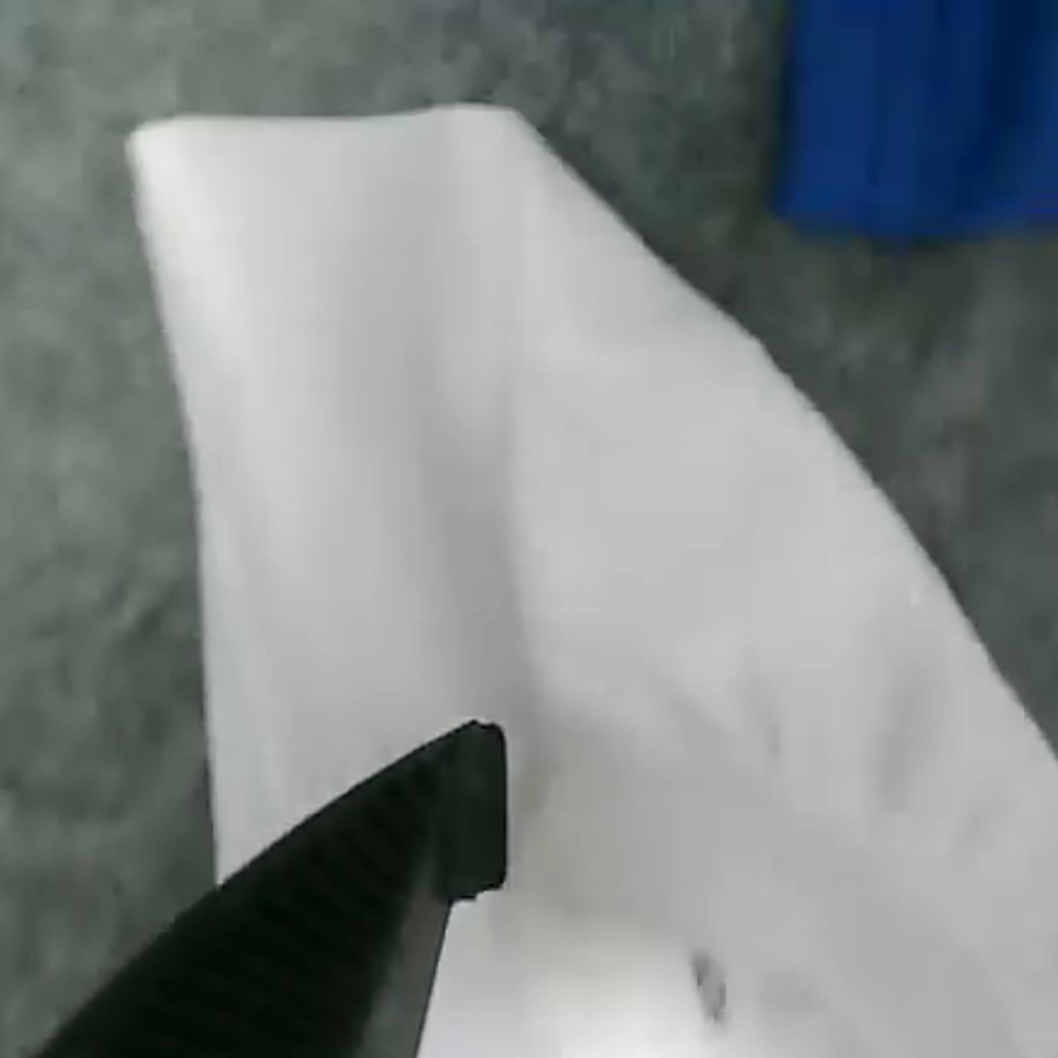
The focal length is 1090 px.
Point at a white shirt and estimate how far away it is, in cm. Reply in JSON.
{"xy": [587, 681], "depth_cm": 14.3}
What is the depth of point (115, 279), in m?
0.136
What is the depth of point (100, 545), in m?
0.143
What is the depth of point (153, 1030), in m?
0.081
